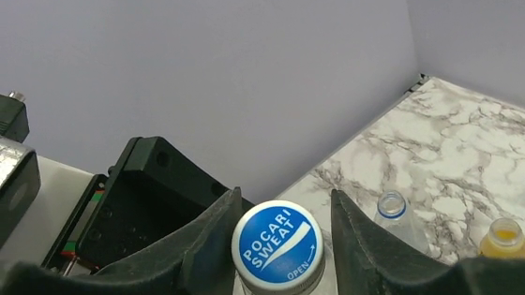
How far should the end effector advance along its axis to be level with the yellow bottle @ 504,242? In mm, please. 75mm.
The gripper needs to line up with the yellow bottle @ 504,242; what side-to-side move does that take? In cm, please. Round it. 20cm right.
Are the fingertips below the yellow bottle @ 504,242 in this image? No.
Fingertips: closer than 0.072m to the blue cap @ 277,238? Yes.
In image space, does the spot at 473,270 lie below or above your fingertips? Below.
